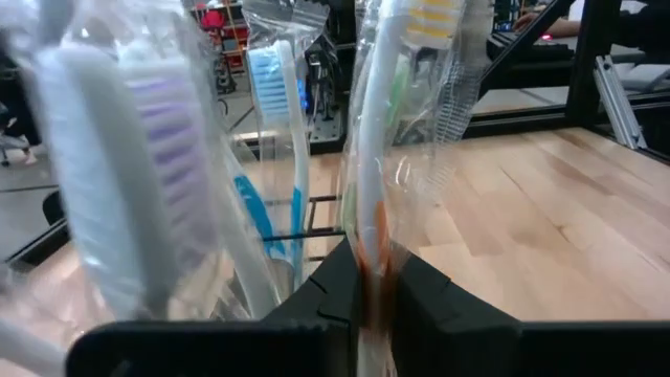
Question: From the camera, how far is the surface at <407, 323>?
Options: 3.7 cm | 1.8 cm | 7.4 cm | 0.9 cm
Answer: 7.4 cm

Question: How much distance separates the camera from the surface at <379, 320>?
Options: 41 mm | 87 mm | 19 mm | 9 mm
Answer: 87 mm

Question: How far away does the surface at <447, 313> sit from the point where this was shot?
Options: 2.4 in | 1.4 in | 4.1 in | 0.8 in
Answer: 2.4 in

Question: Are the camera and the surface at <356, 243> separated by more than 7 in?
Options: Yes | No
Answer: No

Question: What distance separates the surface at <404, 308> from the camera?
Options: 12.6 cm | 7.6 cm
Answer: 7.6 cm

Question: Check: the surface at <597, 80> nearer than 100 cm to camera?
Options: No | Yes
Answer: Yes

